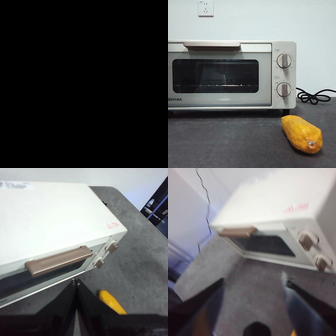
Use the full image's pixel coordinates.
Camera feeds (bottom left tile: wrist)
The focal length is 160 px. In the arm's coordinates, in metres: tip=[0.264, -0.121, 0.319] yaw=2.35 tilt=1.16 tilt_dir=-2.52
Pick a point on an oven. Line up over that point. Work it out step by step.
Oven: at (31, 220)
Spot straight below the gripper: (48, 333)
Gap right in the image ≈ -0.060 m
Gap up in the image ≈ 0.196 m
Image right, in the arm's axes = (cos(yaw), sin(yaw)) = (cos(2.35), sin(2.35)) = (-0.703, 0.711)
Image up, in the arm's axes = (-sin(yaw), cos(yaw)) = (-0.711, -0.703)
Move = gap right * image right + gap up * image up = -0.060 * (-0.703, 0.711) + 0.196 * (-0.711, -0.703) = (-0.097, -0.180) m
Target = tip + move = (0.264, -0.121) + (-0.097, -0.180) = (0.167, -0.301) m
Length of the move = sqrt((-0.097)^2 + (-0.180)^2) = 0.204 m
Lined up before moving (within 0.02 m)? 0.204 >= 0.02, so no
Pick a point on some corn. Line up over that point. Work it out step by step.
Corn: at (111, 303)
Spot straight below the gripper: (48, 333)
Gap right in the image ≈ 0.202 m
Gap up in the image ≈ 0.152 m
Image right, in the arm's axes = (cos(yaw), sin(yaw)) = (cos(2.35), sin(2.35)) = (-0.703, 0.711)
Image up, in the arm's axes = (-sin(yaw), cos(yaw)) = (-0.711, -0.703)
Move = gap right * image right + gap up * image up = 0.202 * (-0.703, 0.711) + 0.152 * (-0.711, -0.703) = (-0.250, 0.037) m
Target = tip + move = (0.264, -0.121) + (-0.250, 0.037) = (0.014, -0.084) m
Length of the move = sqrt((-0.250)^2 + 0.037^2) = 0.253 m
Lined up before moving (within 0.02 m)? 0.253 >= 0.02, so no
